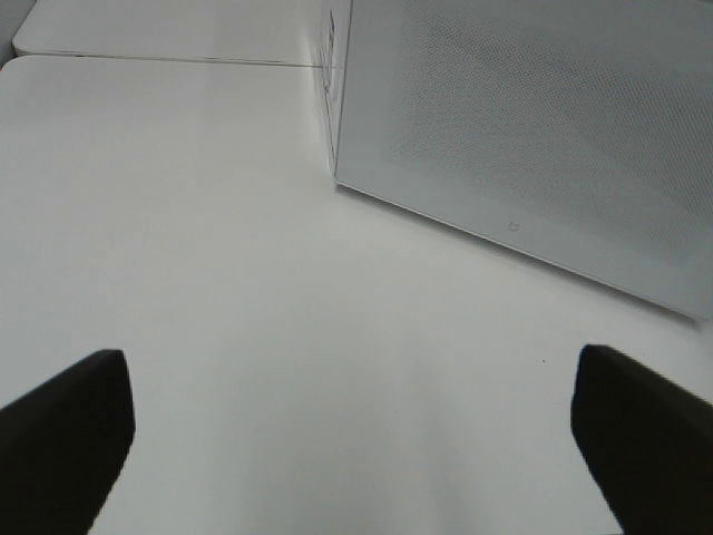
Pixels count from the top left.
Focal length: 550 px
Between the spot at (439, 303) and the spot at (337, 460), which is nearer the lens?

the spot at (337, 460)

Figure out whether the spot at (340, 419) or the spot at (16, 266) is nearer the camera.

the spot at (340, 419)

Measure the spot at (16, 266) to the spot at (439, 303), straight line. No need to be exact.

roughly 0.31 m

the spot at (487, 429) or the spot at (319, 241) nearer to camera

the spot at (487, 429)

What is the distance between the camera and the spot at (248, 351)? No need to be exact.

roughly 0.37 m

